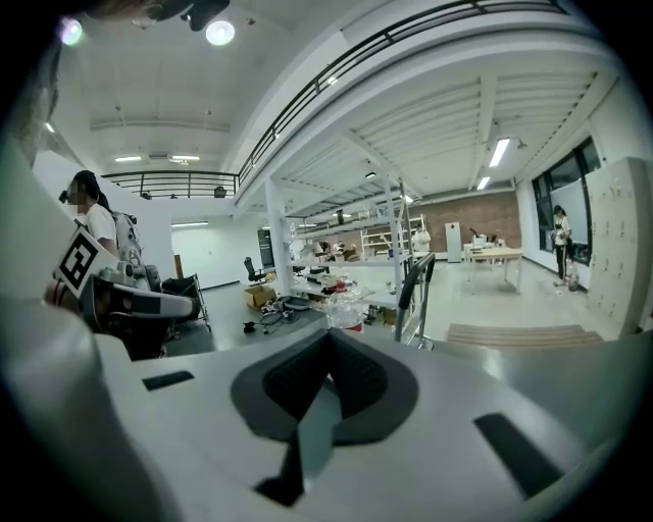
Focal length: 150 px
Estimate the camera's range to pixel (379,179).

1.40 m

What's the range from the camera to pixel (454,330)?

1.42 m

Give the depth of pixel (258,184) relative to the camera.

2.92 m

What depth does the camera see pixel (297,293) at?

2.94 m

